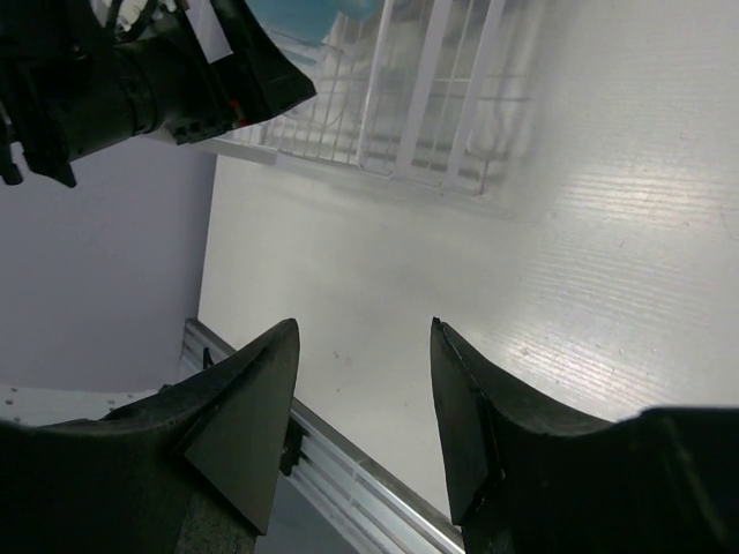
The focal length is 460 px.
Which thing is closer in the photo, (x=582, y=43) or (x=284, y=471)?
(x=582, y=43)

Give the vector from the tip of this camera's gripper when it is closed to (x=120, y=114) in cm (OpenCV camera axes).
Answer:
(-15.7, -11.9, 13.3)

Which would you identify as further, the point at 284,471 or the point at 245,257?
the point at 245,257

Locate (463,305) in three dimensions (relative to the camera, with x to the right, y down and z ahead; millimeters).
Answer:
(74, 27, 396)

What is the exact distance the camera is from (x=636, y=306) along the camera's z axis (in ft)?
0.973

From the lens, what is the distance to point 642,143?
0.296m

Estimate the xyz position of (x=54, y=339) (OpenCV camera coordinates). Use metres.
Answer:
(-0.507, 0.102, 0.702)

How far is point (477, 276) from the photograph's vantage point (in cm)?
38.7

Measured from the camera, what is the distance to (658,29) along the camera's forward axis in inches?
11.47

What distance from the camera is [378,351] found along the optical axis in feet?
1.553

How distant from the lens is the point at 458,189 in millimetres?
402

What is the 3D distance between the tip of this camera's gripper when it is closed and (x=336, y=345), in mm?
381

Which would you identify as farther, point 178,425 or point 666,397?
point 666,397

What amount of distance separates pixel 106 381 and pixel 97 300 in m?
0.146

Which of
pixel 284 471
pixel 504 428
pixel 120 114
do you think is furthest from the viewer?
pixel 284 471

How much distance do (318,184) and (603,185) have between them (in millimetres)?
338

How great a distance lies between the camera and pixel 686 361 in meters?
0.275

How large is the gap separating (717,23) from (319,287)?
427mm

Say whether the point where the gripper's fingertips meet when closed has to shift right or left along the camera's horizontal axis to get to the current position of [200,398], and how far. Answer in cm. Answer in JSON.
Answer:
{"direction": "left", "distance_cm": 2.8}

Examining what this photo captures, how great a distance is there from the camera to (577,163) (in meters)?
0.327

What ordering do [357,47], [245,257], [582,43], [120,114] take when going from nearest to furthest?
[120,114] < [582,43] < [357,47] < [245,257]

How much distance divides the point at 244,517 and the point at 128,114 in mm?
280

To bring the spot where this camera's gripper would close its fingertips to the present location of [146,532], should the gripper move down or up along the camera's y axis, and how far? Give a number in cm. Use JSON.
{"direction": "down", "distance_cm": 1.7}

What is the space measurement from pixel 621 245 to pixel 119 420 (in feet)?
1.030

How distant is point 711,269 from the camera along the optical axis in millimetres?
268

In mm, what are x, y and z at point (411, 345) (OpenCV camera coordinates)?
(32, 69, 439)

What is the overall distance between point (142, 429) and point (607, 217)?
32.0cm
